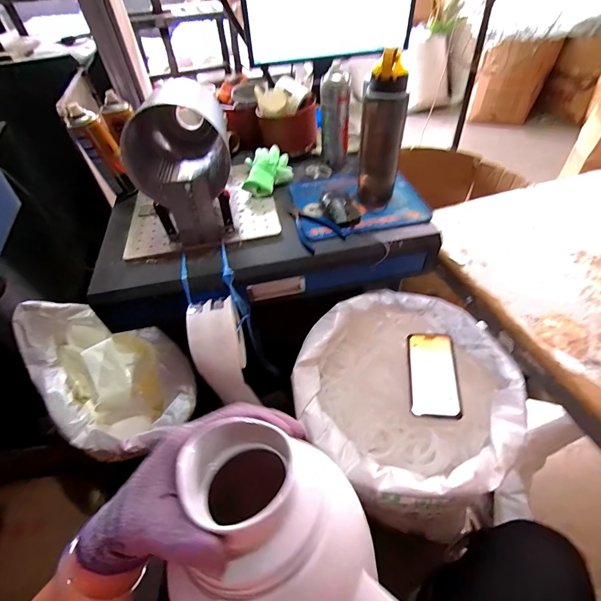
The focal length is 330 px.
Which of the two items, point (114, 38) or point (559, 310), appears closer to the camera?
point (559, 310)

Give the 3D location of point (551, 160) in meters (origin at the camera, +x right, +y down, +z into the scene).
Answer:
(1.583, -0.885, 2.086)

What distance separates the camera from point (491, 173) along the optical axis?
4.103 ft

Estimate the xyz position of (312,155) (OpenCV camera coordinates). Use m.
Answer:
(0.030, -0.369, 0.841)

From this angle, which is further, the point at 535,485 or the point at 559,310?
the point at 535,485

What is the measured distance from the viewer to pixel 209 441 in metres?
0.246

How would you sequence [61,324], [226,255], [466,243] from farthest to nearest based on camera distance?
[61,324]
[466,243]
[226,255]

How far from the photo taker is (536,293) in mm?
595

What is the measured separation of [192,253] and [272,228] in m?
0.160

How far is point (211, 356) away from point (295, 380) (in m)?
0.169

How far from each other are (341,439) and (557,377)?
1.139 feet

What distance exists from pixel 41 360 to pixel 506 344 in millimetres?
949

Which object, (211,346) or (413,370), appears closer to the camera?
(211,346)

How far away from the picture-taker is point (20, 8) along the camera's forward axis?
4.311 ft

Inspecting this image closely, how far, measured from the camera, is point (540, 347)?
523mm

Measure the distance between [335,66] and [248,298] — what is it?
49.8 cm

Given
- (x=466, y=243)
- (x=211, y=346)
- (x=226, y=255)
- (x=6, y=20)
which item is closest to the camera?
(x=211, y=346)

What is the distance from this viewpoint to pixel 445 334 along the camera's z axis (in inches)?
25.66

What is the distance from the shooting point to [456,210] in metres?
0.800

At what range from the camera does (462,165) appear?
1.397 metres

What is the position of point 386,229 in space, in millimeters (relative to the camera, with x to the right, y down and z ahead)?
(165, -135, 631)

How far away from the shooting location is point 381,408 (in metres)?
0.606

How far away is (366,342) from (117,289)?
1.595 ft
